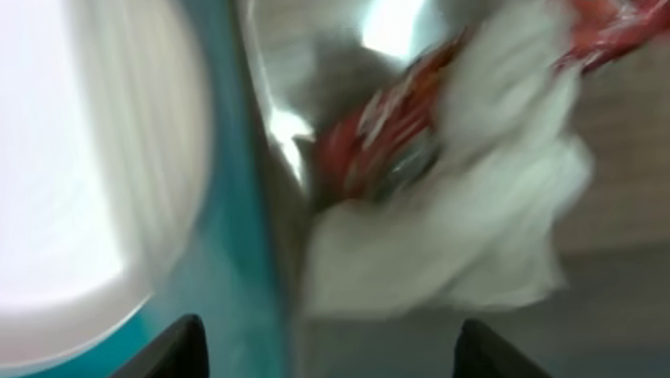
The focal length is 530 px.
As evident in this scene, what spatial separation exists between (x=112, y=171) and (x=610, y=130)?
193mm

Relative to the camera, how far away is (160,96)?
19.6 cm

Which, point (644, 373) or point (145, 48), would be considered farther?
point (644, 373)

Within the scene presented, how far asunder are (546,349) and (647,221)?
0.212 ft

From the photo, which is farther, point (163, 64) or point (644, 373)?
point (644, 373)

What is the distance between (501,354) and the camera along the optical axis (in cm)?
7.9

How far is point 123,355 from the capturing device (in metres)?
0.232

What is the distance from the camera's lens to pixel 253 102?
0.665 ft

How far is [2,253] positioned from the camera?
0.717 ft

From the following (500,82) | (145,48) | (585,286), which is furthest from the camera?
(585,286)

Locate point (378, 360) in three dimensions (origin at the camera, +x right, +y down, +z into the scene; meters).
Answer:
(0.017, 0.069, 0.220)

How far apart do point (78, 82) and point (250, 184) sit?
78 millimetres

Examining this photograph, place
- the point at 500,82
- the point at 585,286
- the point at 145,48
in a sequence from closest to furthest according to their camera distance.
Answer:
the point at 500,82 < the point at 145,48 < the point at 585,286

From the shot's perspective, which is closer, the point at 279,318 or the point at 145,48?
the point at 145,48

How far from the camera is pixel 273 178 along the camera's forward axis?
210 mm

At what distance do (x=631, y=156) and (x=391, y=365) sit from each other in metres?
0.124

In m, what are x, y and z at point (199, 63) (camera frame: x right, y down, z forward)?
(-0.049, -0.046, 0.190)

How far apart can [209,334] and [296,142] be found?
0.090 meters

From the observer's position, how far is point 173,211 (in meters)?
0.202

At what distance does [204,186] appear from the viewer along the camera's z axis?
200 mm

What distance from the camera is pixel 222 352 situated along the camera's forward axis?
0.228m

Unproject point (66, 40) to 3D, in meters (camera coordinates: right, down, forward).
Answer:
(-0.102, -0.057, 0.197)

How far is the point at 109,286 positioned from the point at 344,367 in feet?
0.324
